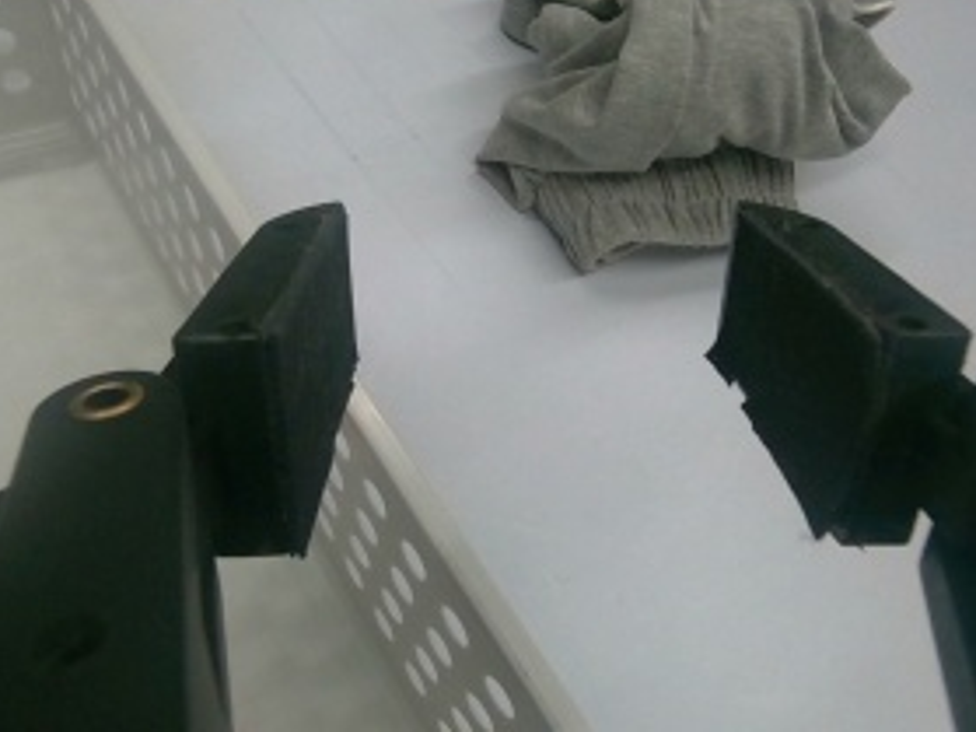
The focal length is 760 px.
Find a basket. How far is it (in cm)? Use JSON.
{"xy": [8, 222], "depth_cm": 25.4}
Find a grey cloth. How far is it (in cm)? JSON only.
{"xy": [694, 22], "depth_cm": 25.0}
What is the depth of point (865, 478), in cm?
8.2
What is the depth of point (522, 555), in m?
0.226
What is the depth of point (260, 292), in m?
0.084
